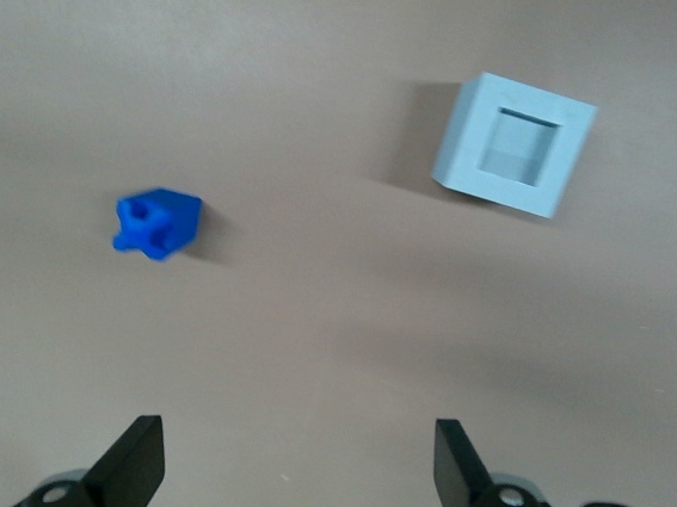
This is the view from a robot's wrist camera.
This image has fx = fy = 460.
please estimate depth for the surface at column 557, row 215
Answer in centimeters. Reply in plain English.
The surface at column 557, row 215 sits 45.1 centimeters from the camera.
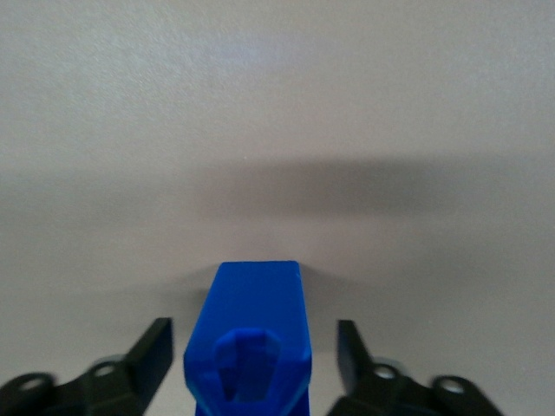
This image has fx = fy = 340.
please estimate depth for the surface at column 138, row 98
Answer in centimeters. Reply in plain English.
The surface at column 138, row 98 sits 17.1 centimeters from the camera.
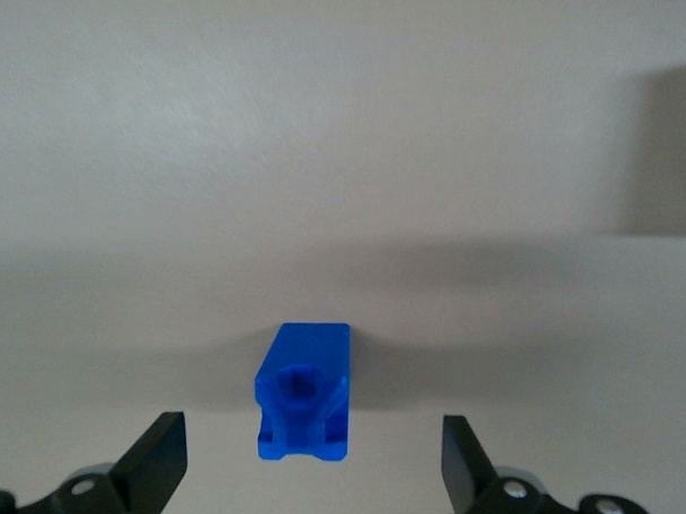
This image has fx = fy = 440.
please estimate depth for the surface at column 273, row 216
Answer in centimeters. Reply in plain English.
The surface at column 273, row 216 sits 27.7 centimeters from the camera.
